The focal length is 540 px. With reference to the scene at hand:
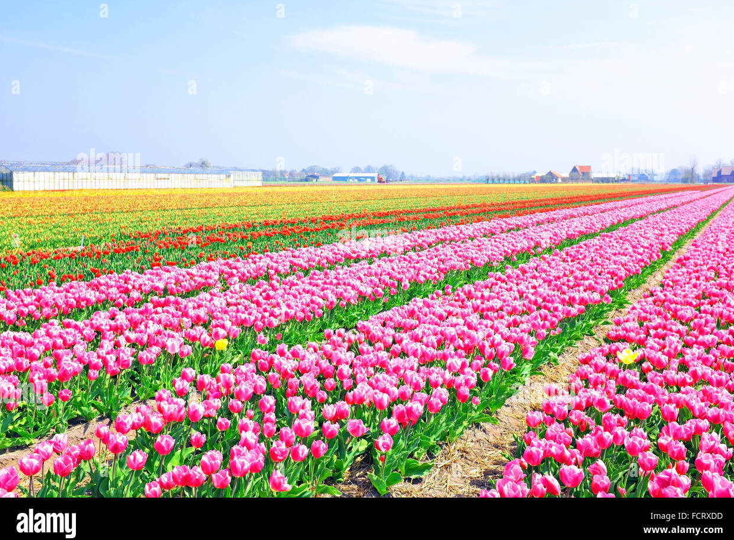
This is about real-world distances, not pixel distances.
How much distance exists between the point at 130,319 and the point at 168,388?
1378 millimetres

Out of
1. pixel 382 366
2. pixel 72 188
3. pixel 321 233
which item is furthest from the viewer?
pixel 72 188

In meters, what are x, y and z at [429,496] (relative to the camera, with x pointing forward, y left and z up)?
(3.58, -0.42, -1.51)

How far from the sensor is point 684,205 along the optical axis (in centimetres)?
3404

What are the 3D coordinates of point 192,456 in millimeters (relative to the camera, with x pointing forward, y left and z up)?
(3687, 1196, -1277)

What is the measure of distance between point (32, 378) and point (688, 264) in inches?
468

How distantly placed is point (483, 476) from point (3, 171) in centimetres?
5820

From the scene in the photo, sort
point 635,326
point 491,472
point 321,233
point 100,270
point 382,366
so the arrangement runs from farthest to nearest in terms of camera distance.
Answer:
point 321,233 → point 100,270 → point 635,326 → point 382,366 → point 491,472

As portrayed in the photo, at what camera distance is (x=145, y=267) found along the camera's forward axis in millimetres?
10678

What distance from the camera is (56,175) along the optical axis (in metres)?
52.9

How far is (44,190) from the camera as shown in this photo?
5107cm

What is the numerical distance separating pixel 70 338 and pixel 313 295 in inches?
121

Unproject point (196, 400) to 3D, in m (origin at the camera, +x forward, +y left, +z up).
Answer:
(4.84, 1.54, -1.18)

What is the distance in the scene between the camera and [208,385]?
4.11 m

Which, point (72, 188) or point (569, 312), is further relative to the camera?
point (72, 188)

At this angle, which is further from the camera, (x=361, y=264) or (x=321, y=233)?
(x=321, y=233)

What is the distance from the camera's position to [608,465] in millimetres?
3447

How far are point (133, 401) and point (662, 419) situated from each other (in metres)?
4.55

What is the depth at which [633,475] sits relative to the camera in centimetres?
360

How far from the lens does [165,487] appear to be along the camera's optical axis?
111 inches

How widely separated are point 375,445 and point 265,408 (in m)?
0.79

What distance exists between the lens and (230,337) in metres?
5.78
